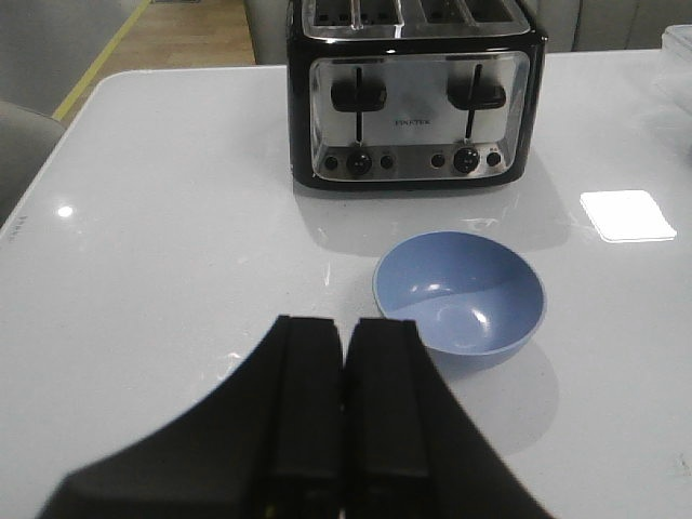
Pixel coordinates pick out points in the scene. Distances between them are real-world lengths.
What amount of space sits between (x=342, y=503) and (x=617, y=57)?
0.967m

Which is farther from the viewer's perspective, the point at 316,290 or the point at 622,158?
the point at 622,158

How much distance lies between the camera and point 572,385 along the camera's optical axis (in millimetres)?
418

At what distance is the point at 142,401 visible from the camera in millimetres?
416

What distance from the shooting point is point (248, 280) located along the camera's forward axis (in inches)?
20.18

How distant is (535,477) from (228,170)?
470mm

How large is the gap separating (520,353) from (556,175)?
0.273 metres

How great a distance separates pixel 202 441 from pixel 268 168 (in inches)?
23.66

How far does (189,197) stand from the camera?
614 mm

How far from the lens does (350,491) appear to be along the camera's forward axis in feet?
0.243

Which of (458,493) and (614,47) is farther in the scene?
(614,47)

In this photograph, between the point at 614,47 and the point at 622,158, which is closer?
the point at 622,158

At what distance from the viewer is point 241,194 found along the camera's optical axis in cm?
61.8

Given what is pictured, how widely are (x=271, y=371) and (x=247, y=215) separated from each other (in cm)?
50.7

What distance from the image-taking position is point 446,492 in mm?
67

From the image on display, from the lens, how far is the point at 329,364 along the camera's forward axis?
3.85 inches

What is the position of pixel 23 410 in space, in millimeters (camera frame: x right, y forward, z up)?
(-250, 413, -135)

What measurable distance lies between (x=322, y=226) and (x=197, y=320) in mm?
168

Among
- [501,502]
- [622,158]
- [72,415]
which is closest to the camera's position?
[501,502]

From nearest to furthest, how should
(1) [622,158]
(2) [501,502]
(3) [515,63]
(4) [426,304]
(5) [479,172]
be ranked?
(2) [501,502] < (4) [426,304] < (3) [515,63] < (5) [479,172] < (1) [622,158]

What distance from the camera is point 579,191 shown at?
1.990 ft

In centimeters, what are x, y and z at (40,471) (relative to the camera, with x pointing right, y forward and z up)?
(-21.6, 37.6, -16.7)

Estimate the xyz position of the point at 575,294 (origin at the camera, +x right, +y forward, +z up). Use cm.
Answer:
(21.0, 48.9, -5.4)
